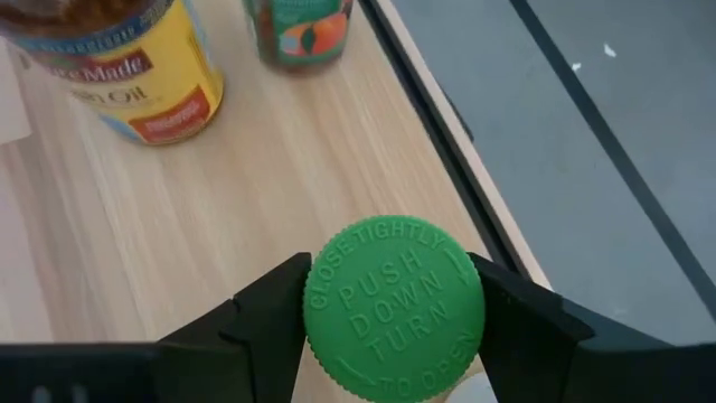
Could you tell me how far apart the green-capped bottle @ (394, 307) and pixel (21, 68) really are?
Answer: About 0.336 meters apart.
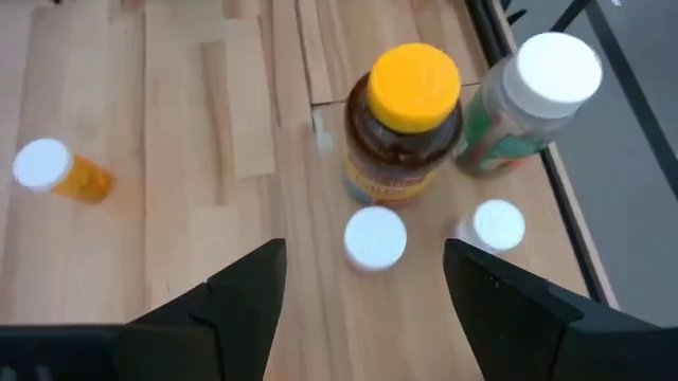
Could you tell me how far apart pixel (515, 164) and the amber bottle @ (406, 123) really are?
Answer: About 0.138 meters apart.
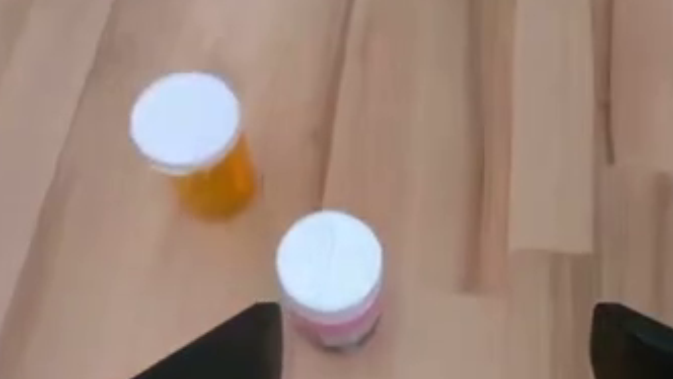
Could you tell me how far apart the pink bottle @ (333, 274) and the orange bottle @ (189, 138) really are?
Answer: About 0.088 meters apart.
